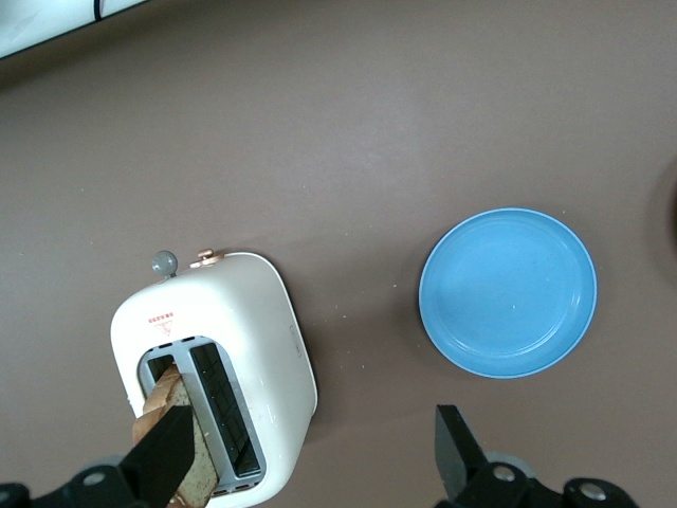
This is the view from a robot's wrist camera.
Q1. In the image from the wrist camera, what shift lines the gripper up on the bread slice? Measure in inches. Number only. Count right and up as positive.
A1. -4.3, -5.6

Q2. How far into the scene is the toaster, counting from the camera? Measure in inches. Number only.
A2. 13.7

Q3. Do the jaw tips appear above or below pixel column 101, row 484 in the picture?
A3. above

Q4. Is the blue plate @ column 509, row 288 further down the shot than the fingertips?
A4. no

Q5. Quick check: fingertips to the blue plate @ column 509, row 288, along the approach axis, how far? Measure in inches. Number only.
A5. 12.6

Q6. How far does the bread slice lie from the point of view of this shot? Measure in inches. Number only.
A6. 13.6

